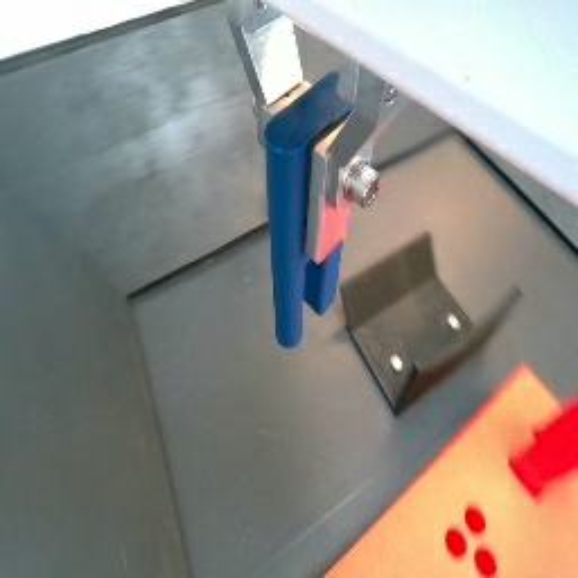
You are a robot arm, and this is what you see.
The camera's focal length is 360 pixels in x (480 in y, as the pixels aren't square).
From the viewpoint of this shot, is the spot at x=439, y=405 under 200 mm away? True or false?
False
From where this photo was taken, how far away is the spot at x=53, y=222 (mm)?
Around 368 mm
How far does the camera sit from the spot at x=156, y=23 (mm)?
Around 387 mm
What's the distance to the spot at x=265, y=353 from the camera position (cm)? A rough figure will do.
Around 37 cm
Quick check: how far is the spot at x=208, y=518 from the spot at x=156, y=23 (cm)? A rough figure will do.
Around 39 cm
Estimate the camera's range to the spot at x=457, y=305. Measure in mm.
Around 385 mm
